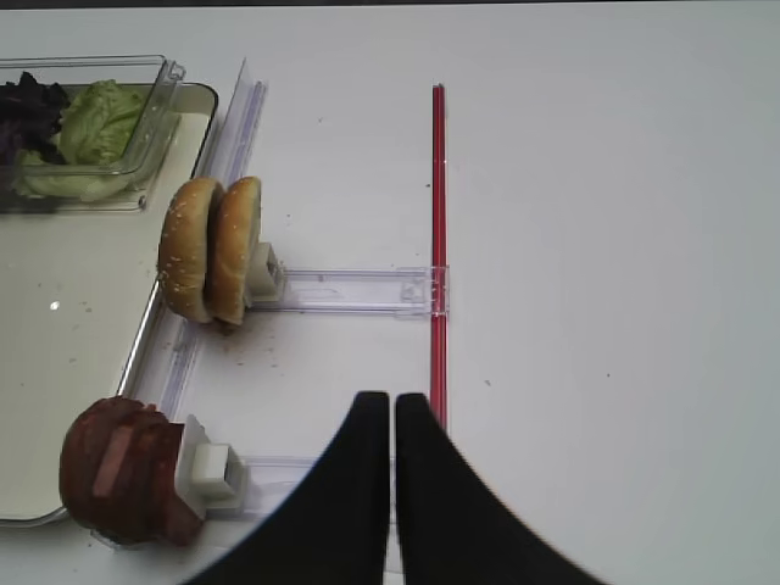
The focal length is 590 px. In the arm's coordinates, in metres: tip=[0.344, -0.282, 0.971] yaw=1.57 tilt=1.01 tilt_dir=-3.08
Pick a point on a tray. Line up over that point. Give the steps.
Tray: at (79, 267)
Going straight down, the gripper lands at: (426, 580)
Offset right in the picture ≈ -0.232 m
Offset up in the picture ≈ 0.195 m
Picture right, in the arm's axes = (cos(yaw), sin(yaw)) = (cos(1.57), sin(1.57)) = (0.001, 1.000)
Picture up, in the arm's axes = (-sin(yaw), cos(yaw)) = (-1.000, 0.001)
Move = offset right × picture right + offset up × picture up = -0.232 × (0.001, 1.000) + 0.195 × (-1.000, 0.001) = (-0.195, -0.232) m
New position = tip + move = (0.344, -0.282) + (-0.195, -0.232) = (0.149, -0.514) m
Length of the move = √((-0.195)² + (-0.232)²) = 0.303 m
Lined up before the move (within 0.02 m)? 0.303 ≥ 0.02, so no
